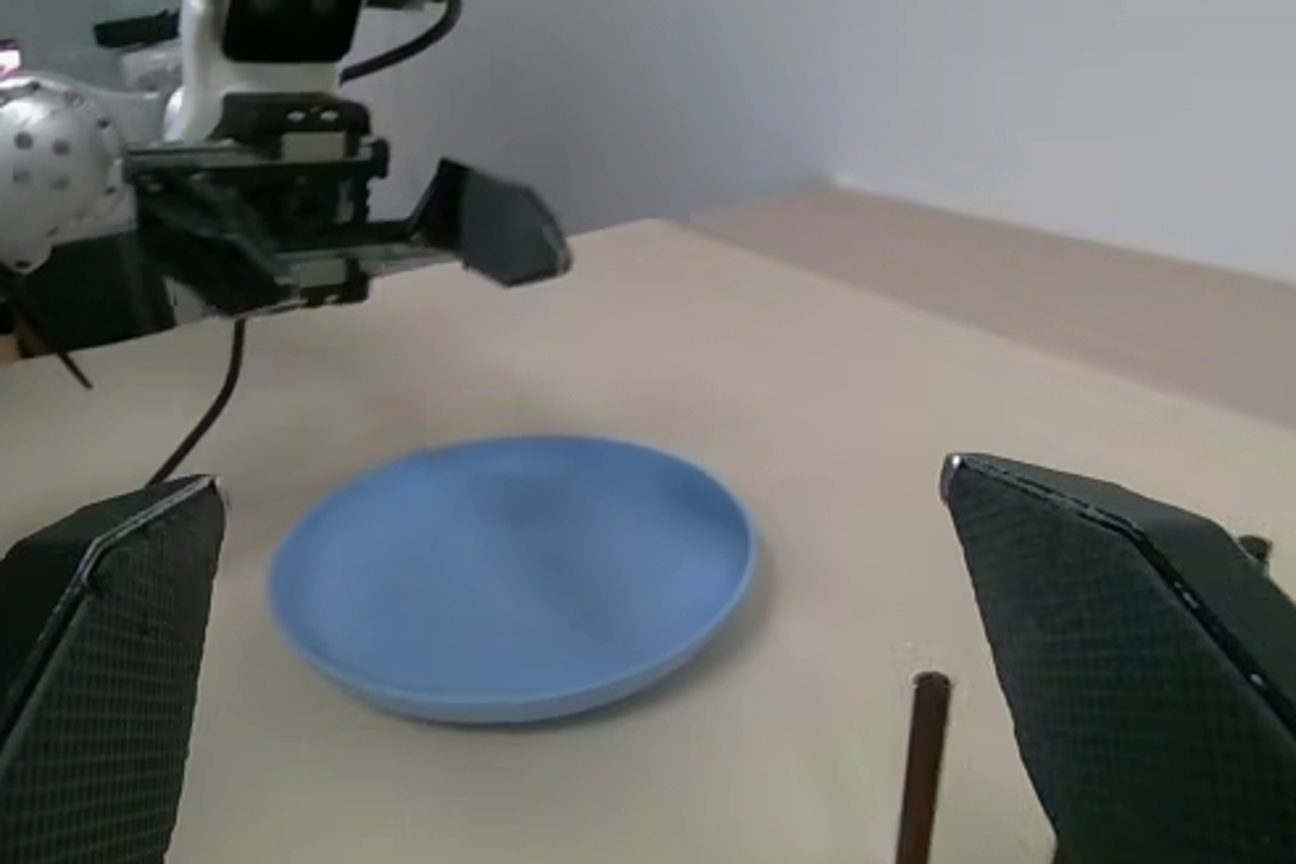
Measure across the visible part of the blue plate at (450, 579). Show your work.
Real size ≈ 18.4 cm
Endpoints: (272, 579), (746, 579)
Size in pixels = 746 - 272 = 474 px
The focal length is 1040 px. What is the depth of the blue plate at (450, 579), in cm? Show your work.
Depth = focal length × real size / size in pixels = 1040 × 18.4 / 474 = 40.4 cm
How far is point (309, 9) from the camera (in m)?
0.302
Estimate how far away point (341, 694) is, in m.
0.371
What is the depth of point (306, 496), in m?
0.516
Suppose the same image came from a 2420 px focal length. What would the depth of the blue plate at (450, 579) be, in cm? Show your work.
Depth = focal length × real size / size in pixels = 2420 × 18.4 / 474 = 93.9 cm
